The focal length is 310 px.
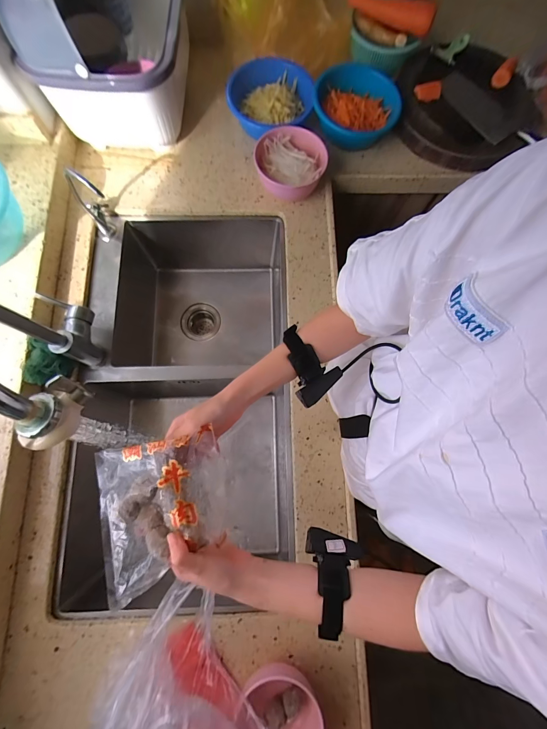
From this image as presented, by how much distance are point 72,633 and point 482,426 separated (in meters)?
0.687

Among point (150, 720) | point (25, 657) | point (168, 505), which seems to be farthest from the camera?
point (25, 657)

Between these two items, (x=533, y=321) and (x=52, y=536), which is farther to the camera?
(x=52, y=536)

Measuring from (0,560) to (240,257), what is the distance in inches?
31.48

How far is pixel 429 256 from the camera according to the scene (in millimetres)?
249

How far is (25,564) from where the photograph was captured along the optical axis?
521 millimetres

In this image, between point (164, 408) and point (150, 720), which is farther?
point (164, 408)

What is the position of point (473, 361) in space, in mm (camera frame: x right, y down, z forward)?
(158, -2, 241)

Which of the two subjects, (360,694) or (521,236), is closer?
(521,236)

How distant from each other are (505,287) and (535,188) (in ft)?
0.194

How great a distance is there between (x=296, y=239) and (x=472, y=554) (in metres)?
0.623

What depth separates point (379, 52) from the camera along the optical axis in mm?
764

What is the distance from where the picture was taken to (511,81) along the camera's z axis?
2.460ft

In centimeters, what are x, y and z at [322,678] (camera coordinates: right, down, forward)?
(8.0, 51.3, 49.9)

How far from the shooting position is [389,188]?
76.6 centimetres

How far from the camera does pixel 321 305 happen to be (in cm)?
64.7

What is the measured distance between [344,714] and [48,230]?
1.023m

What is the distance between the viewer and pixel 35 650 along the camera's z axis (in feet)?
1.635

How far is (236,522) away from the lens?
738mm

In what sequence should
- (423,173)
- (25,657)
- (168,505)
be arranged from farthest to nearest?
(423,173), (25,657), (168,505)

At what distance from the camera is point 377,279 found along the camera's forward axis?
1.050ft

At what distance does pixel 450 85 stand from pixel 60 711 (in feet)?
4.871

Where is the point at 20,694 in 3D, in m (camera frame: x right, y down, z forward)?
(-0.399, 0.521, 0.483)
